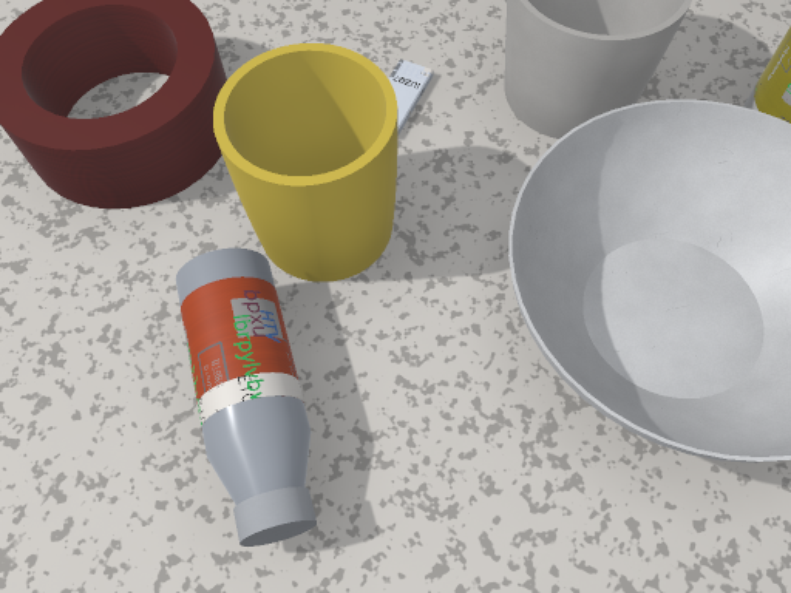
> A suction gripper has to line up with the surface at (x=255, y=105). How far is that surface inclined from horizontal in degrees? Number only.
89
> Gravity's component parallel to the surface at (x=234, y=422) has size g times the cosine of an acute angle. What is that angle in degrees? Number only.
75
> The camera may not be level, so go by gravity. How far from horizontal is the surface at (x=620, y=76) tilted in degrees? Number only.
85
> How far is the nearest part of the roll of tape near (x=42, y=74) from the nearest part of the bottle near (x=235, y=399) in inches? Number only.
2.6
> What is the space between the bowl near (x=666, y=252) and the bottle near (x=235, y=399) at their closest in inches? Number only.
3.8
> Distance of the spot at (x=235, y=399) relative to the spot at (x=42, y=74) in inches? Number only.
8.6
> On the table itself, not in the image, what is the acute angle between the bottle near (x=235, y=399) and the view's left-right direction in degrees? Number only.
74
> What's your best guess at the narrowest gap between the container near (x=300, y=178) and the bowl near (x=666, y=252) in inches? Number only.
2.1
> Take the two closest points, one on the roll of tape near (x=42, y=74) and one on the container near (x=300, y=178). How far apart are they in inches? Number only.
1.4
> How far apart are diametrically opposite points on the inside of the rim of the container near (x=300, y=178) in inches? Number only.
2.6
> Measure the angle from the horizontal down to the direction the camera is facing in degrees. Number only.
63
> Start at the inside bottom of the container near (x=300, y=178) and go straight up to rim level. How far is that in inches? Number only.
3.2
